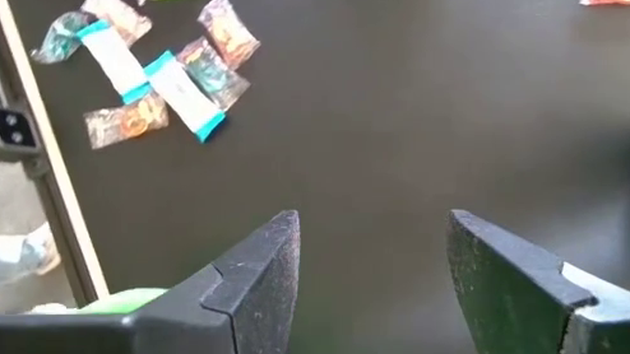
point (172, 215) camera range:
41 cm
point (619, 122) camera range:
37 cm
point (496, 157) camera range:
38 cm
